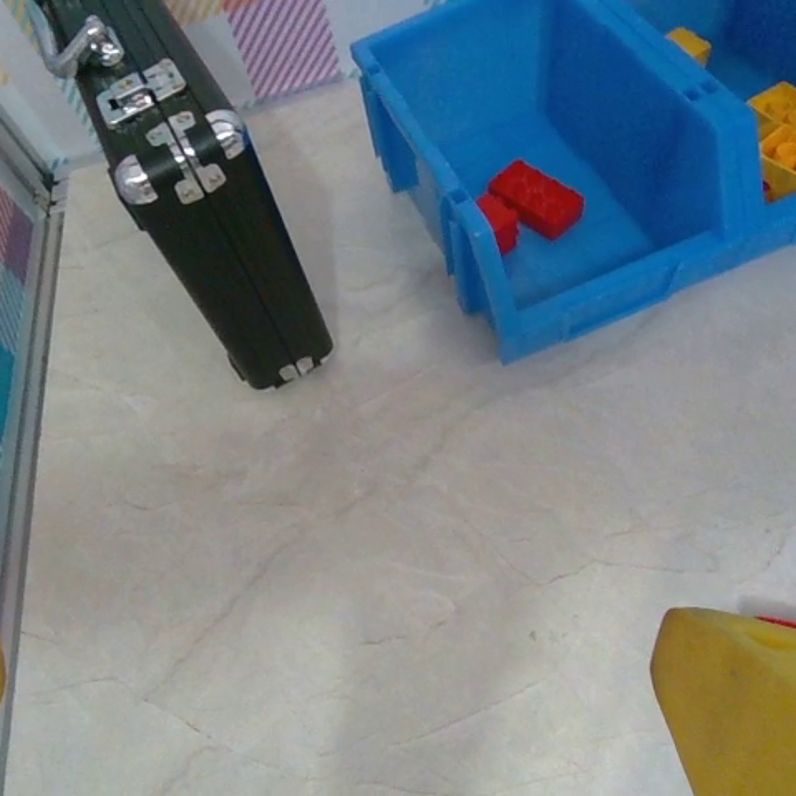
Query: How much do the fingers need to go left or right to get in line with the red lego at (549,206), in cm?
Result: Roughly 16.2 centimetres right for the red lego at (549,206).
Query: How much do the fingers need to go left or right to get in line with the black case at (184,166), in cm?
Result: Roughly 6.0 centimetres left for the black case at (184,166).
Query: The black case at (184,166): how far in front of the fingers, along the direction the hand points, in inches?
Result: The black case at (184,166) is 9.3 inches ahead.
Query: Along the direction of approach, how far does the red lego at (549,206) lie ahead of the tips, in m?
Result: 0.404 metres more.
